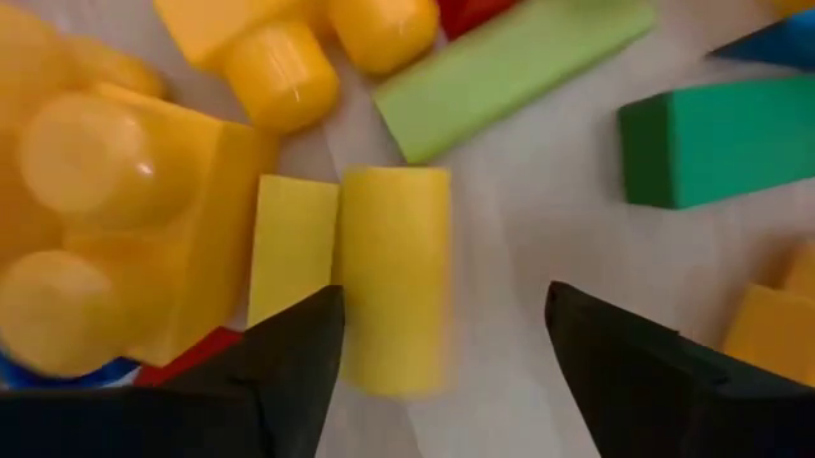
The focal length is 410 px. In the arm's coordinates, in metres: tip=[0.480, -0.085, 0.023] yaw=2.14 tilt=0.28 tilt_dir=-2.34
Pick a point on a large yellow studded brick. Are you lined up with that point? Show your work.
Large yellow studded brick: at (115, 218)
Where the gripper would land: (447, 294)
Error right in the image: about -0.071 m
Error up in the image: about 0.023 m
Image right, in the arm's axes = (cos(yaw), sin(yaw)) = (cos(2.14), sin(2.14)) = (-0.539, 0.842)
Image up, in the arm's axes = (-sin(yaw), cos(yaw)) = (-0.842, -0.539)
Move = error right * image right + error up * image up = -0.071 * (-0.539, 0.842) + 0.023 * (-0.842, -0.539) = (0.019, -0.072) m
New position = tip + move = (0.480, -0.085) + (0.019, -0.072) = (0.499, -0.157) m
Distance to move = sqrt(0.019^2 + (-0.072)^2) = 0.074 m
Lined up (within 0.02 m)? 0.074 >= 0.02, so no
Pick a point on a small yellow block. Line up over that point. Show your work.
Small yellow block: at (391, 266)
Where the gripper would land: (447, 294)
Error right in the image: about -0.015 m
Error up in the image: about 0.008 m
Image right, in the arm's axes = (cos(yaw), sin(yaw)) = (cos(2.14), sin(2.14)) = (-0.539, 0.842)
Image up, in the arm's axes = (-sin(yaw), cos(yaw)) = (-0.842, -0.539)
Move = error right * image right + error up * image up = -0.015 * (-0.539, 0.842) + 0.008 * (-0.842, -0.539) = (0.001, -0.017) m
New position = tip + move = (0.480, -0.085) + (0.001, -0.017) = (0.481, -0.102) m
Distance to move = sqrt(0.001^2 + (-0.017)^2) = 0.017 m
Lined up before the move (within 0.02 m)? 0.017 < 0.02, so yes
